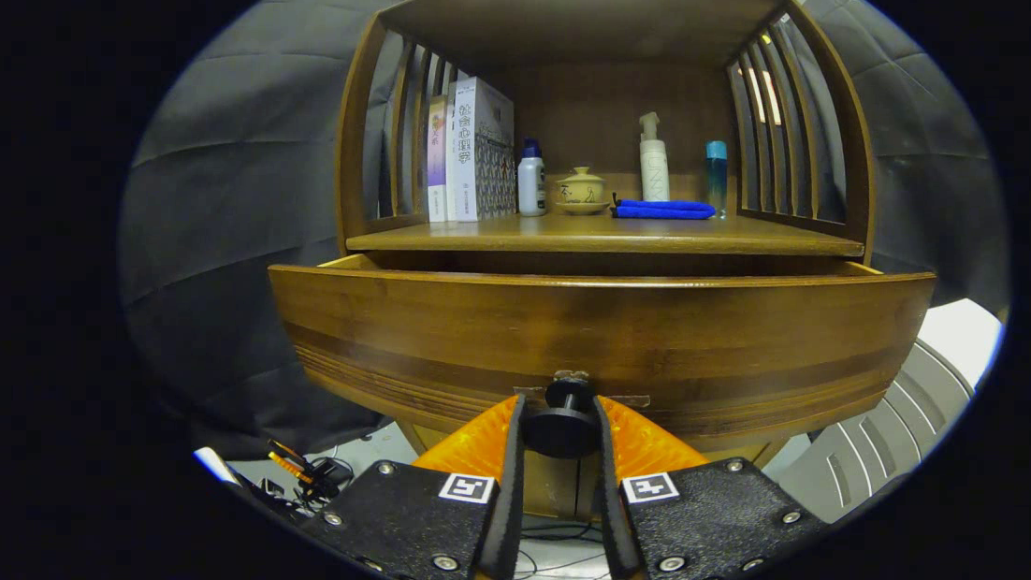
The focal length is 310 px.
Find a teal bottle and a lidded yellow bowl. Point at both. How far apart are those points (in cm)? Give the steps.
Teal bottle: pixel (717, 169), depth ≈ 42.4 cm
Lidded yellow bowl: pixel (580, 192), depth ≈ 44.2 cm
Gap in the image plane ≈ 22.9 cm
Depth gap = 44.2 − 42.4 = 1.8 cm
Distance = √(gap in the image plane² + depth gap²) = √(22.9² + 1.8²) = 23.0 cm
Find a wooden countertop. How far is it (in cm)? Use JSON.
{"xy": [606, 235], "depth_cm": 24.2}
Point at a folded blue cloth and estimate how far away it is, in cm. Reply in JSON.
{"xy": [664, 210], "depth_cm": 38.9}
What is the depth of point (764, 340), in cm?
13.7
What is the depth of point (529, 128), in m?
0.549
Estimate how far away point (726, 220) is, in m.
0.385
